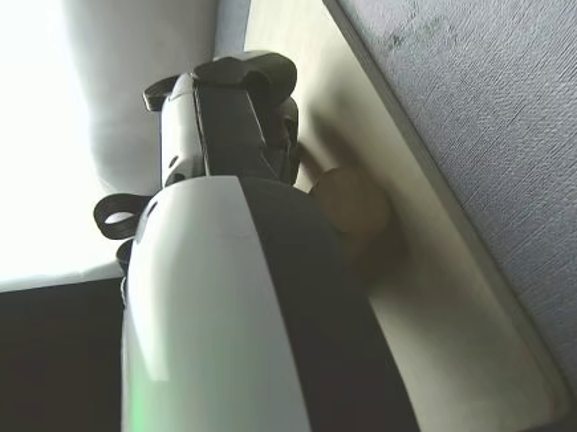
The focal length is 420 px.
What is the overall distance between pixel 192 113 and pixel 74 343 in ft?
1.788

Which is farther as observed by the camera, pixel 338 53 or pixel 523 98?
pixel 338 53

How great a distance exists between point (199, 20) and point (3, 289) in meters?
0.429

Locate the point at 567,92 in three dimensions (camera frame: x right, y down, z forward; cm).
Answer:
(5.9, -2.6, 8.5)

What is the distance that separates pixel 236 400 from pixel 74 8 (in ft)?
1.098

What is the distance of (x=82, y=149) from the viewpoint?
0.400 meters

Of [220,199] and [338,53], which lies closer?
[220,199]

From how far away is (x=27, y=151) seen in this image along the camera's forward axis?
388mm

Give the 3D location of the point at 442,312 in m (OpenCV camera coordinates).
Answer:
(0.046, 0.029, 0.121)

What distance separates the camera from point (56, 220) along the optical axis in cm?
46.2

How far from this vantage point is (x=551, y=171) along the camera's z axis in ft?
0.295

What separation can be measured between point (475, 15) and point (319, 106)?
0.081 metres

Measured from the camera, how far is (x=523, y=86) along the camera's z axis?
9.4 cm

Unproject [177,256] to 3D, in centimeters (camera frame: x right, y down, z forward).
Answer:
(-1.8, 0.7, 6.8)

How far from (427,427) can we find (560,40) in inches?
4.71

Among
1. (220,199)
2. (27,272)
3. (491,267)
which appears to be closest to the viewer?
(220,199)

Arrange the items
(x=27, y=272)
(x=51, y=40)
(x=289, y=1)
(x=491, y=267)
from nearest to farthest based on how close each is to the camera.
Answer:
(x=491, y=267) → (x=289, y=1) → (x=51, y=40) → (x=27, y=272)

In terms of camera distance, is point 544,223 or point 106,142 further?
point 106,142

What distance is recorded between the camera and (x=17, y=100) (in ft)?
1.143

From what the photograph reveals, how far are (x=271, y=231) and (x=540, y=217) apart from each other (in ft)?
0.216

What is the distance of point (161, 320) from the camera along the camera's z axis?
2.46 inches

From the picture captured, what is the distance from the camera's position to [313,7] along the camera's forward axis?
17.0 cm

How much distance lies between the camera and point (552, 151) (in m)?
0.089
